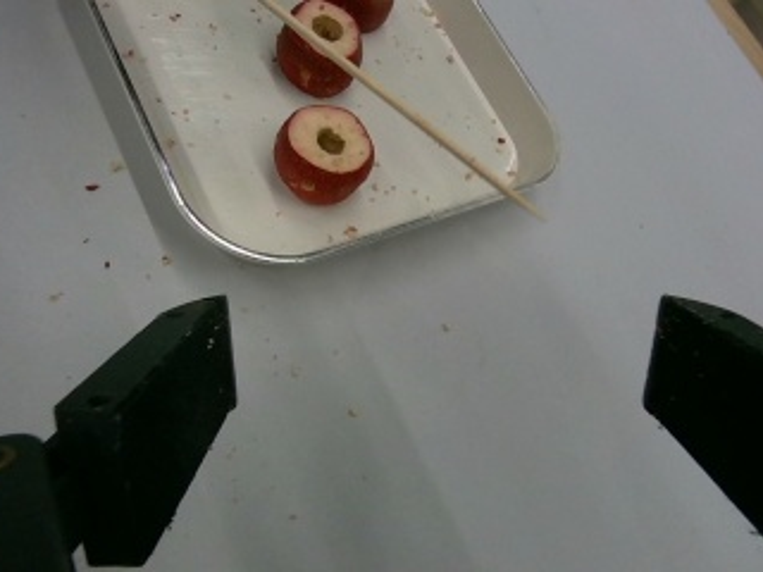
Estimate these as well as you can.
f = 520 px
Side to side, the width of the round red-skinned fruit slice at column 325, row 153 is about 30 millimetres.
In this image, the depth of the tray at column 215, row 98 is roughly 172 millimetres.
